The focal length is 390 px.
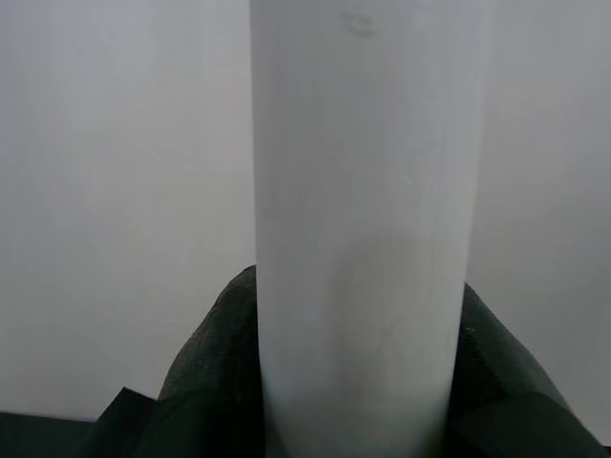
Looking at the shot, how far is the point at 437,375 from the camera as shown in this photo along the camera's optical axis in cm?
6.1

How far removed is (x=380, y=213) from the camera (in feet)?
0.184

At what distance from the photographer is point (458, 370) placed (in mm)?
65

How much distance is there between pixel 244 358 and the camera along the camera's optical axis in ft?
0.210

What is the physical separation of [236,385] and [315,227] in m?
0.027

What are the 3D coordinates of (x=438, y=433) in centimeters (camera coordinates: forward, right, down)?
(6.2, 2.0, 3.3)

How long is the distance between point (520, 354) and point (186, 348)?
0.056 m

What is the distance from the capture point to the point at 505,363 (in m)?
0.061

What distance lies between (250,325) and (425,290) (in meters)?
0.031

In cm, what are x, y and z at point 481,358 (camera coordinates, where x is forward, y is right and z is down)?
(6.2, 2.7, 2.1)

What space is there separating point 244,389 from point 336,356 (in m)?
0.016

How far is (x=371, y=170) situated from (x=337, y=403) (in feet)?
0.115

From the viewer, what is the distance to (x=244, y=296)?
7.5 centimetres

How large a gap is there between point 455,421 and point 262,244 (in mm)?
39

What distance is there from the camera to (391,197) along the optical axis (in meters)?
0.057

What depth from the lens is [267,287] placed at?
2.48 inches

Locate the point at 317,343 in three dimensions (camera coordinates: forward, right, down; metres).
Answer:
(0.058, 0.001, 0.017)

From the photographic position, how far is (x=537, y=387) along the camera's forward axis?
2.29 inches
